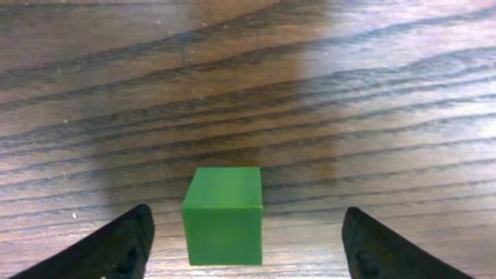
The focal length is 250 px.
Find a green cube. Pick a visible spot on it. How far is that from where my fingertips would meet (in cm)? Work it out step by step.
Where the fingertips would meet: at (247, 220), depth: about 9.9 cm
Green cube: at (222, 201), depth: about 8.4 cm
Forward = object depth - fingertip depth = 8.4 - 9.9 = -1.5 cm
Right of the fingertips: about -0.8 cm
Down from the fingertips: about -1.1 cm
Total distance = sqrt(forward^2 + right^2 + down^2) = sqrt((-1.5)^2 + (-0.8)^2 + (-1.1)^2) = 2.0 cm
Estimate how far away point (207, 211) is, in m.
0.08
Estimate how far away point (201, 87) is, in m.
0.09
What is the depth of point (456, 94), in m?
0.09
